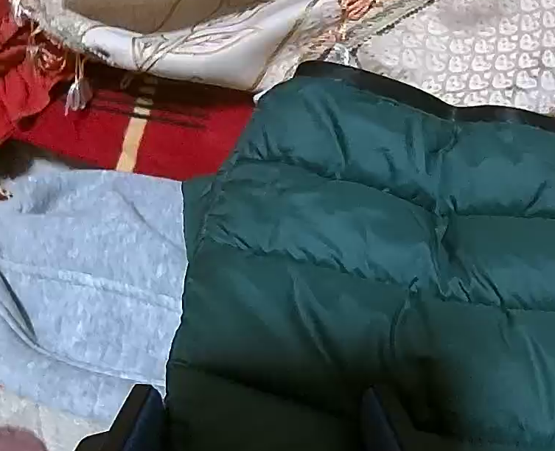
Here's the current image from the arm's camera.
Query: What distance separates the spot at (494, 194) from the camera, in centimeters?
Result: 15.2 cm
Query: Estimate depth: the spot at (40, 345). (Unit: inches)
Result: 7.2 in
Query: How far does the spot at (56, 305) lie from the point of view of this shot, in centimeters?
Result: 19.7 cm
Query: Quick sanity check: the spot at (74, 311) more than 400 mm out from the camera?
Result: no
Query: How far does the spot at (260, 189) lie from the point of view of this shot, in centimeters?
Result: 16.3 cm
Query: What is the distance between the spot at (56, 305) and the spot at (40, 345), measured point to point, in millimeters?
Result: 22 mm
